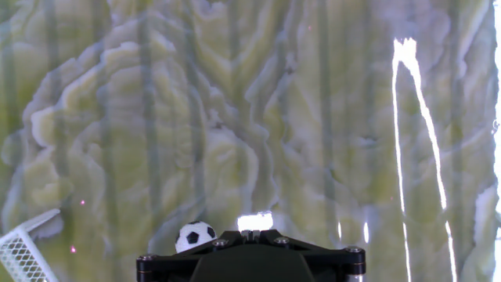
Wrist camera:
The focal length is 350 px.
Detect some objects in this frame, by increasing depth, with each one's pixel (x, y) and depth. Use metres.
1. white toy soccer goal: [20, 257], 0.278 m
2. black and white soccer ball: [192, 234], 0.305 m

